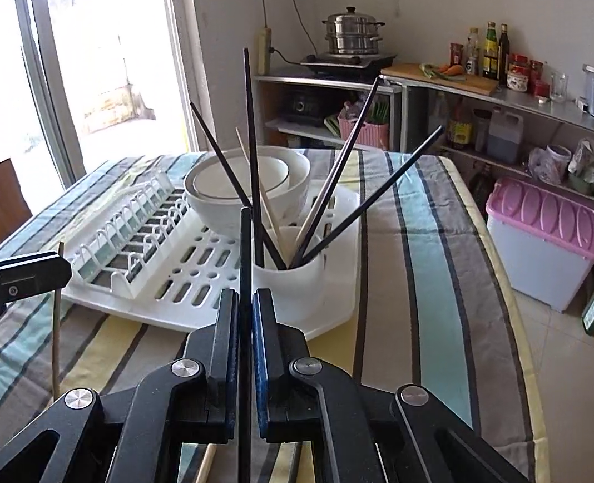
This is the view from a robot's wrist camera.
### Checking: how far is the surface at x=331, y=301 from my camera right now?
31.8 cm

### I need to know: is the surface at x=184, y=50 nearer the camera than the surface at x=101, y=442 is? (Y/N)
N

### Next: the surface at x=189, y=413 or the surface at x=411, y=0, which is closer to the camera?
The surface at x=189, y=413

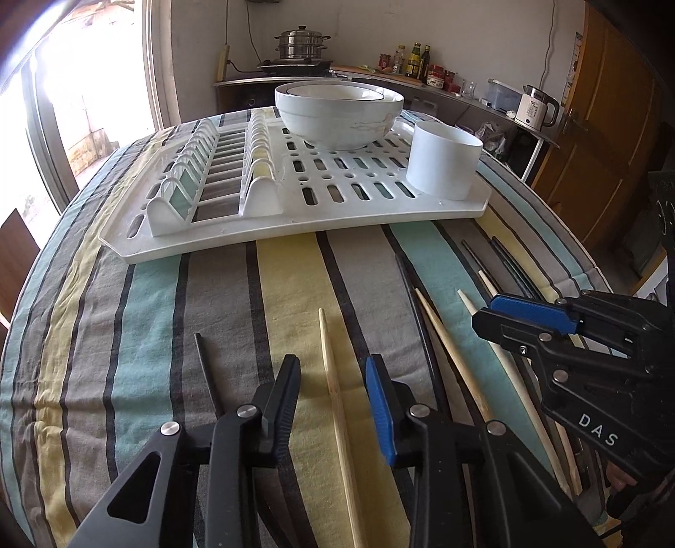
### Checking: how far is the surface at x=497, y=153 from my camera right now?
118.2 cm

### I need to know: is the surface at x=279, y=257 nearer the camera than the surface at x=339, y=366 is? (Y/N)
N

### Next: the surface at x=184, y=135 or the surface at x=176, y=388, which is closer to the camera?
The surface at x=176, y=388

